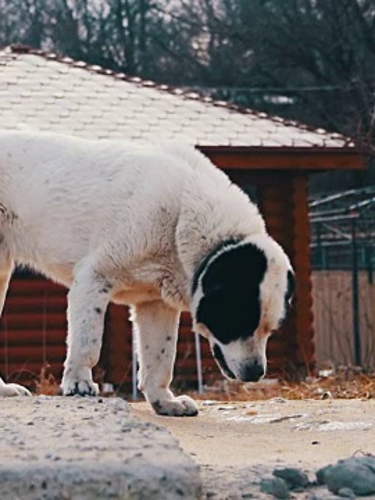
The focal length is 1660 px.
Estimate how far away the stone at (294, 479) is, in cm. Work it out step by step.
Edges: (279, 467), (306, 488)
Physical size ≈ 13.3 cm
Size in pixels = sqrt((306 - 279)^2 + (488 - 467)^2) = 34 px
Distance from the camera = focal length * physical size / size in pixels = 1660 * 13.3 / 34 = 649.4 cm
